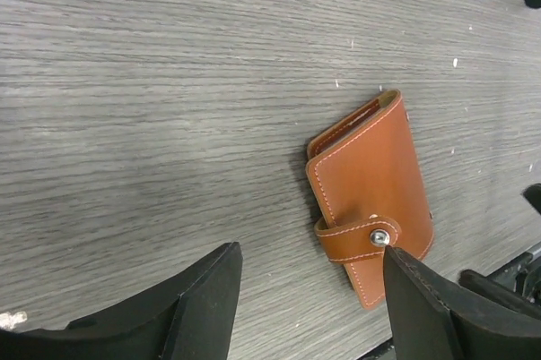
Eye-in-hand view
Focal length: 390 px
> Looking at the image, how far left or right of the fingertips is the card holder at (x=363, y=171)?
27 millimetres right.
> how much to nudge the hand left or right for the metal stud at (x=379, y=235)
34 millimetres right.
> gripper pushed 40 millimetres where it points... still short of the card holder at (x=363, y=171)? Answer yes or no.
Yes.
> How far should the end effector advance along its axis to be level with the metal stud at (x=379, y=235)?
29 millimetres.
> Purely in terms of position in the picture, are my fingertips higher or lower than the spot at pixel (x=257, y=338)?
Higher.
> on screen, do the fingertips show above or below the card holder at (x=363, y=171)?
Below.
